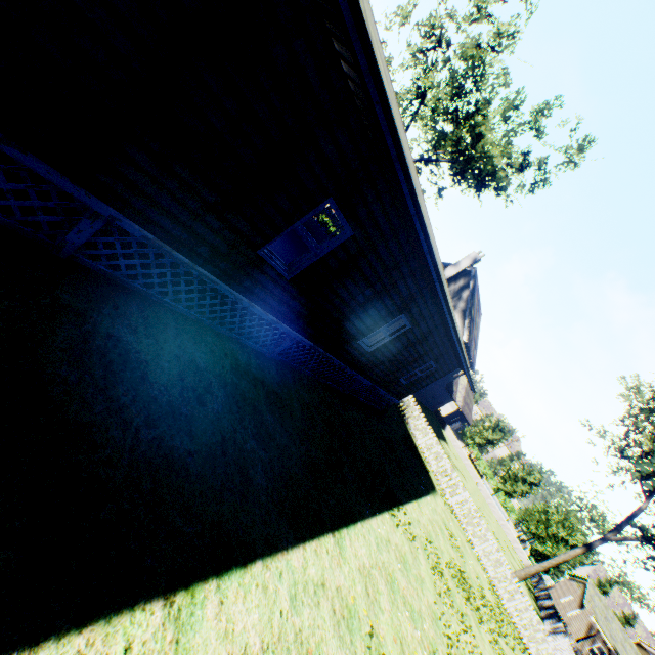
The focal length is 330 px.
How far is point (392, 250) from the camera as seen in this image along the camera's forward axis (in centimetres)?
714

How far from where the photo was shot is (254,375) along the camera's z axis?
7.49 metres

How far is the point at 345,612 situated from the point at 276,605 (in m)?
1.89

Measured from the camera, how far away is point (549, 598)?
28.8 metres

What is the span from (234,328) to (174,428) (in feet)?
11.9

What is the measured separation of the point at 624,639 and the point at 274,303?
61.9m

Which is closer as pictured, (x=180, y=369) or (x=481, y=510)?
(x=180, y=369)

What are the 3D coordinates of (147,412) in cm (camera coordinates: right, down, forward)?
(-240, 114, 438)

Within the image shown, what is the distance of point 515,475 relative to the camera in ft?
142

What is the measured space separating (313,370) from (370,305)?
3.23 meters

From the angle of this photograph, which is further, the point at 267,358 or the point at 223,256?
the point at 267,358

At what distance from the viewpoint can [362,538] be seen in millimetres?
7629

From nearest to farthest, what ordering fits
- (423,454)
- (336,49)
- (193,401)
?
(336,49)
(193,401)
(423,454)

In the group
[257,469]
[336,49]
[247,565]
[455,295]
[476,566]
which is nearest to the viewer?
[336,49]

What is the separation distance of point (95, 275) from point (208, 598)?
4.57m

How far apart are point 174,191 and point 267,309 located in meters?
3.15

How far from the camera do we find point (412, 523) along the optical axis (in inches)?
449

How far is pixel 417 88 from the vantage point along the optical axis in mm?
26406

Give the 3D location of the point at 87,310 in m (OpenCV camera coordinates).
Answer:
(-3.26, -0.23, 4.45)

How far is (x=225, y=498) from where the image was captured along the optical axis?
472 centimetres

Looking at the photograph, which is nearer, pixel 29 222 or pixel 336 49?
pixel 336 49

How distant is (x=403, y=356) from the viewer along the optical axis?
12234 mm

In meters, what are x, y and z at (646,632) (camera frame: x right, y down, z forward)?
(70.82, 67.86, 72.75)
